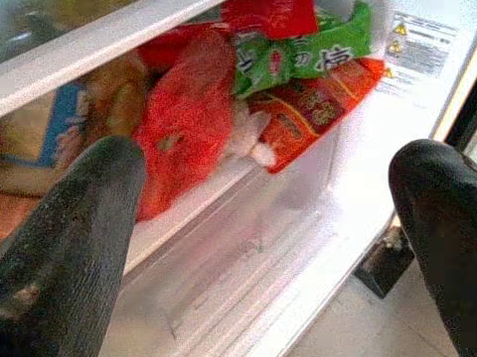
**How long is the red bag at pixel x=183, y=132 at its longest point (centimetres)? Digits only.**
19.4

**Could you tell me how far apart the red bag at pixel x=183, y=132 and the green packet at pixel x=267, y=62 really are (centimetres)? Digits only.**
12.6

